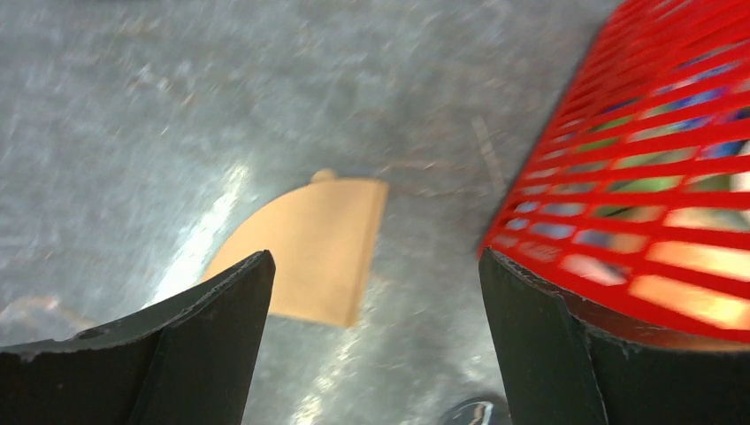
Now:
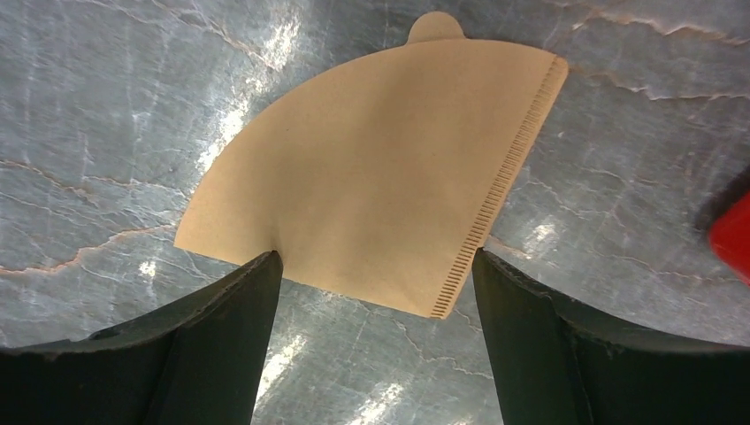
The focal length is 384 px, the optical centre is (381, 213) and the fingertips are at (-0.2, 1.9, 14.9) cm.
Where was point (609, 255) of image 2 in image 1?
[436, 276]
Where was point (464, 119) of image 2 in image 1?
[343, 214]
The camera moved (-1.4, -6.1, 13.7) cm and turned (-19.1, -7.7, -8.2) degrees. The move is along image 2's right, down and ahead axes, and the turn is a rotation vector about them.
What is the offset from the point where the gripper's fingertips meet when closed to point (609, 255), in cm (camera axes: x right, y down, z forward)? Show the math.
Same point in image 1: (436, 276)
Lens distortion: small
Corrected for the turn = (436, 276) rotated by (19.1, 7.7, 8.2) degrees = (490, 158)
Parallax in x = 490 − 609 = -119 px
Pixels from centre = 490 − 381 = 109 px
Depth = (focal length × move right − pixels from centre × move ahead) ÷ parallax = (384 × (-1.4) − 109 × 13.7) ÷ (-119) = (-537.6 − 1493.3) ÷ (-119) = -2030.9 ÷ (-119) = 17.1 cm
Right of the camera = (x − centre x) × depth ÷ focal length = (609 − 381) × 17.1 ÷ 384 = 10.2 cm
Down from the camera = (y − centre y) × depth ÷ focal length = (255 − 213) × 17.1 ÷ 384 = 1.9 cm
Offset = (right, down, depth) − fingertips = (10.2, 1.9, 17.1) − (-0.2, 1.9, 14.9) = (10.4, 0.0, 2.2) cm
Is that point where the fingertips would close? no
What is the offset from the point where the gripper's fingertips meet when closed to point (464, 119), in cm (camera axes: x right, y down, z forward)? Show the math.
Same point in image 1: (343, 214)
Lens distortion: small
Corrected for the turn = (343, 214) rotated by (19.1, 7.7, 8.2) degrees = (404, 80)
Parallax in x = 404 − 464 = -60 px
Pixels from centre = 404 − 381 = 23 px
Depth = (focal length × move right − pixels from centre × move ahead) ÷ parallax = (384 × (-1.4) − 23 × 13.7) ÷ (-60) = (-537.6 − 315.1) ÷ (-60) = -852.7 ÷ (-60) = 14.2 cm
Right of the camera = (x − centre x) × depth ÷ focal length = (464 − 381) × 14.2 ÷ 384 = 3.1 cm
Down from the camera = (y − centre y) × depth ÷ focal length = (119 − 213) × 14.2 ÷ 384 = -3.5 cm
Offset = (right, down, depth) − fingertips = (3.1, -3.5, 14.2) − (-0.2, 1.9, 14.9) = (3.3, -5.4, -0.7) cm
Is that point where the fingertips would close? no
